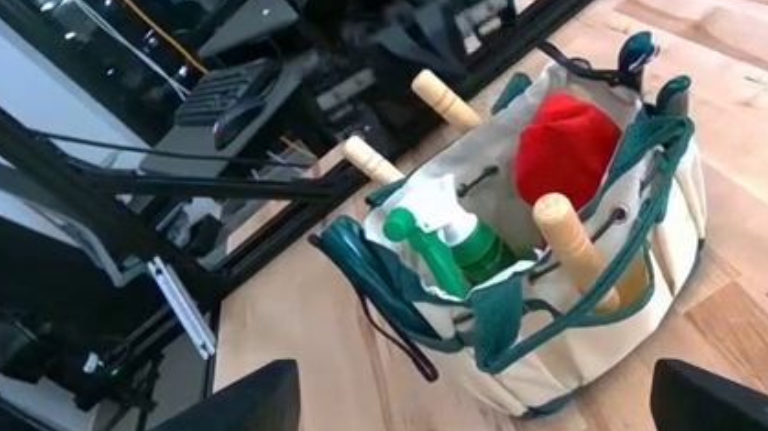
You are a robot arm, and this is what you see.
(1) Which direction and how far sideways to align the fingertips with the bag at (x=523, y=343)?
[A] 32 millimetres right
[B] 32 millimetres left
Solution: A
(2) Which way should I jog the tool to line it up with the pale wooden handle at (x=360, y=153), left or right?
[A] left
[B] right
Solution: A
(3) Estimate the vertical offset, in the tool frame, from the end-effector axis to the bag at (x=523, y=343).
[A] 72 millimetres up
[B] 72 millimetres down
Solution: B
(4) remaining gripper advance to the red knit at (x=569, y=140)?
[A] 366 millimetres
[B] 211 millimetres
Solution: B
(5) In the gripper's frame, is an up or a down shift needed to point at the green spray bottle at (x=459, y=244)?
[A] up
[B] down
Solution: B
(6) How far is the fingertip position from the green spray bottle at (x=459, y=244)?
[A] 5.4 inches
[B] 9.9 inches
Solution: B
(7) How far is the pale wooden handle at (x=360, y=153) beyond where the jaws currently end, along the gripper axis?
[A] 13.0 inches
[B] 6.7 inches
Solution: A
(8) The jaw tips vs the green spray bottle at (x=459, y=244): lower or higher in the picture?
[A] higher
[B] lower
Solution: B
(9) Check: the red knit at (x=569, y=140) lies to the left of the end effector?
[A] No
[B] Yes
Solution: A
